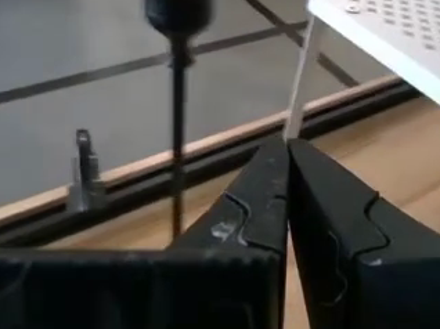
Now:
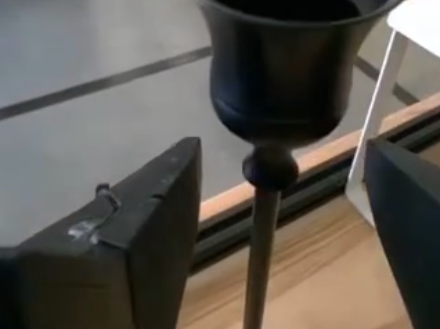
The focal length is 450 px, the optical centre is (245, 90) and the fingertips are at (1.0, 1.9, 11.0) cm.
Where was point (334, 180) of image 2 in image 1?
[260, 143]
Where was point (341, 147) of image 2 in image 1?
[269, 119]
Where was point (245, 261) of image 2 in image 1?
[169, 206]
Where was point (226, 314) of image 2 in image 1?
[151, 241]
